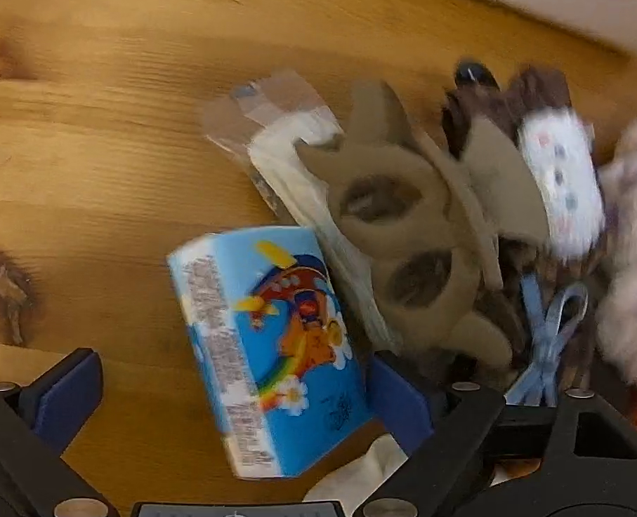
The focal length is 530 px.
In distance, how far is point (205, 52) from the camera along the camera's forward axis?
0.181m

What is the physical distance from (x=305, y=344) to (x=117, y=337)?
0.203ft

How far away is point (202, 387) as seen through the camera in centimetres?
15.6

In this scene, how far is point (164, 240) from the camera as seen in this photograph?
16.4cm

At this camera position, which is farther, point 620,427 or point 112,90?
point 112,90

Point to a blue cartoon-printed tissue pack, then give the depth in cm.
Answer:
[273, 357], 13.0 cm

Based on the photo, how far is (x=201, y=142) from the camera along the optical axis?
174 millimetres

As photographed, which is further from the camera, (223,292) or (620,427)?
(223,292)

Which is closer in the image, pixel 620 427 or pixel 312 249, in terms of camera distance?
pixel 620 427

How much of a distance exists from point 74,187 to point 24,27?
0.074 metres

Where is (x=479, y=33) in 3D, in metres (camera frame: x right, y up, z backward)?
(0.078, 0.103, -0.219)

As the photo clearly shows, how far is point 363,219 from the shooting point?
5.55 inches

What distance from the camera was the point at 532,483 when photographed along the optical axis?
0.224ft

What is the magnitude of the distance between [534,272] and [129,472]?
136 mm

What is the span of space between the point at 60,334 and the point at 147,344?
0.028 m

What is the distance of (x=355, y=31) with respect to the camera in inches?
7.88

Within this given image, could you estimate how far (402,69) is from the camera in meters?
0.202

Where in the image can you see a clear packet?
[279, 125]

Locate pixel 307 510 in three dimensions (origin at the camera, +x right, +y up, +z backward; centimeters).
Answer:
(0.0, -3.4, -6.4)
